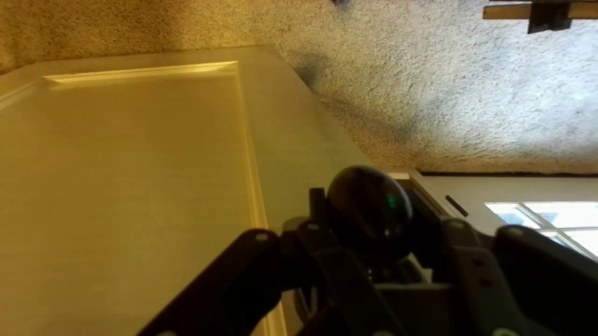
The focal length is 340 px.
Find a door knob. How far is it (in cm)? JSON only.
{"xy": [366, 201], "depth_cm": 13.9}
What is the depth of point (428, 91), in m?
1.12
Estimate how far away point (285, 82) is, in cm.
52.8
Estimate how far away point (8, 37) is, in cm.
86.7
